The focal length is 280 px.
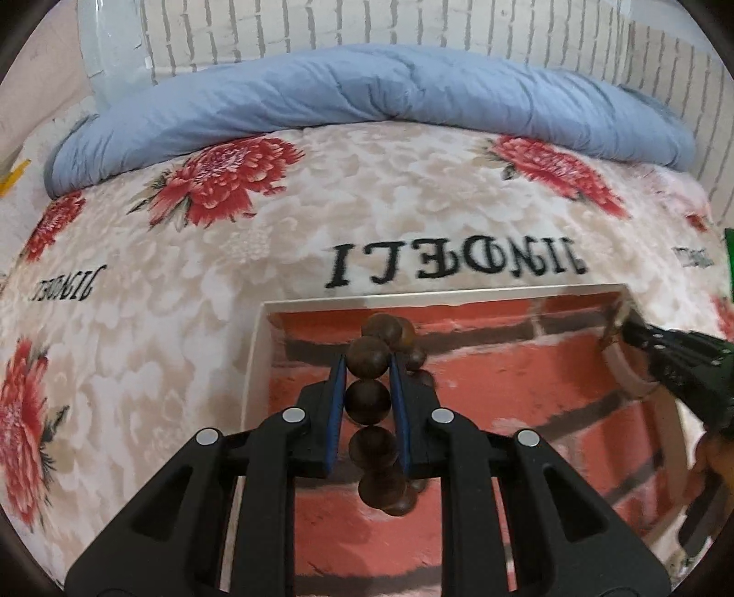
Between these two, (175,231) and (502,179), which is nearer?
(175,231)

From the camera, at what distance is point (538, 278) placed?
23.7 centimetres

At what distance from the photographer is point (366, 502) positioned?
9.7cm

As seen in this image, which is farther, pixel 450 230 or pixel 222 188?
pixel 222 188

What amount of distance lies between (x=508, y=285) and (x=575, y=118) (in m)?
0.54

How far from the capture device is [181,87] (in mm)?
399

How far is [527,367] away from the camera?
18.2 cm

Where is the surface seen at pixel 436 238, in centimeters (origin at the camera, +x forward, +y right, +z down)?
(26.5, 6.7, -5.2)

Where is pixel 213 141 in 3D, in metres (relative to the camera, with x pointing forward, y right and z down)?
(0.429, -0.296, -0.290)

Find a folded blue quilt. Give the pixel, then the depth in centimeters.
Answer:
(367, 96), 42.2 centimeters

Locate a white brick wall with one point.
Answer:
(413,23)

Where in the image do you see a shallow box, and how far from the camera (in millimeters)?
[258, 348], 164 millimeters

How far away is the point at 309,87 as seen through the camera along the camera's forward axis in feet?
1.32

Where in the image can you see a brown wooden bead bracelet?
[369, 399]

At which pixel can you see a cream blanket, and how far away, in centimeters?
(183, 299), 21.9 centimeters

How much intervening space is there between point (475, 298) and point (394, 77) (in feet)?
1.47

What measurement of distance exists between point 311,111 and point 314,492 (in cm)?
53.8

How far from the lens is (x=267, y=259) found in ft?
0.82

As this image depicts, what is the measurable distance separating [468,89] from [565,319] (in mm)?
460

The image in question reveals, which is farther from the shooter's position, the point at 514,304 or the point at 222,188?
the point at 222,188

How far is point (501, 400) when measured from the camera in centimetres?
16.8

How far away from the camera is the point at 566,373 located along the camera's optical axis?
6.95 inches
